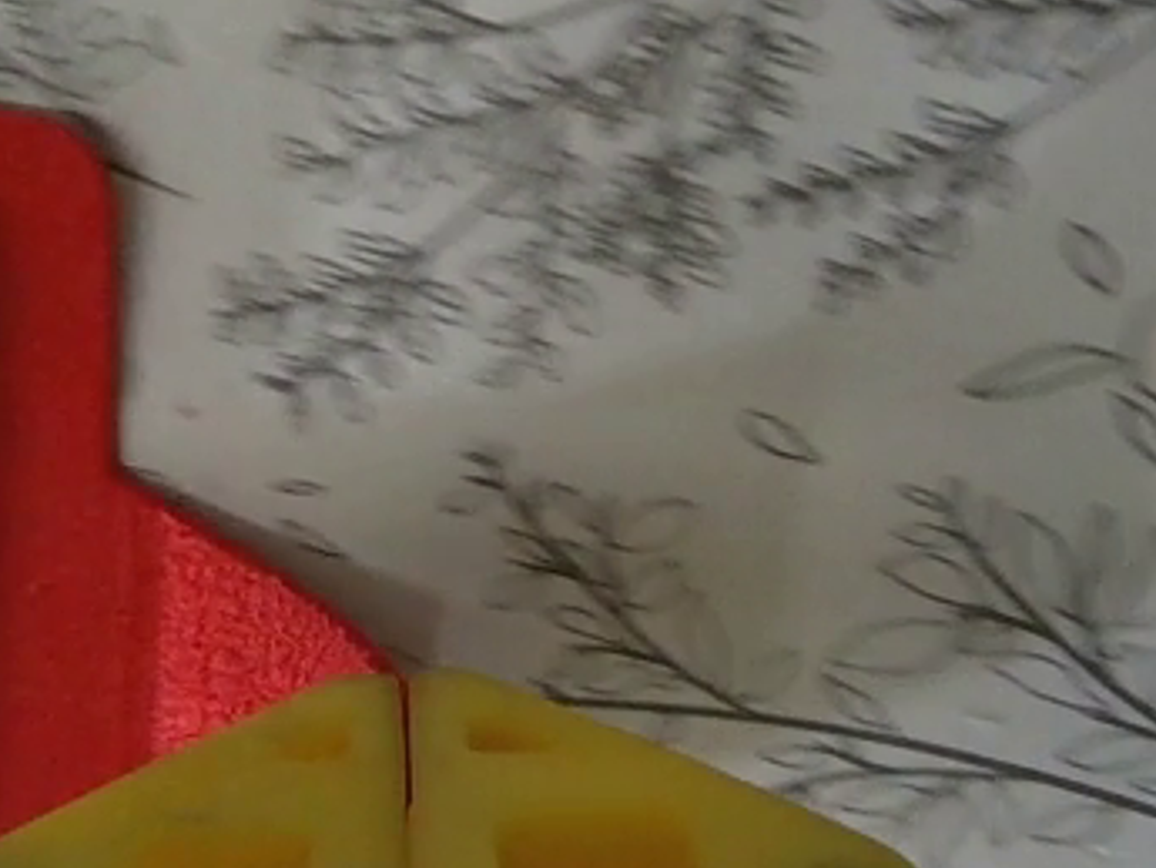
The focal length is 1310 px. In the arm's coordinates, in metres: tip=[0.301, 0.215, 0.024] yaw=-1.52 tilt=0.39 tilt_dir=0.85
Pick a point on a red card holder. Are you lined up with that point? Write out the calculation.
Red card holder: at (129, 631)
Spot straight below the gripper: (446, 662)
Gap right in the image ~ -0.027 m
Gap up in the image ~ 0.000 m
Image right, in the arm's axes = (cos(yaw), sin(yaw)) = (cos(-1.52), sin(-1.52)) = (0.051, -0.999)
Image up, in the arm's axes = (-sin(yaw), cos(yaw)) = (0.999, 0.051)
Move = gap right * image right + gap up * image up = -0.027 * (0.051, -0.999) + 0.000 * (0.999, 0.051) = (-0.001, 0.027) m
Target = tip + move = (0.301, 0.215) + (-0.001, 0.027) = (0.300, 0.242) m
Distance to move = sqrt((-0.001)**2 + 0.027**2) = 0.027 m
Lined up (within 0.02 m)? 0.027 >= 0.02, so no
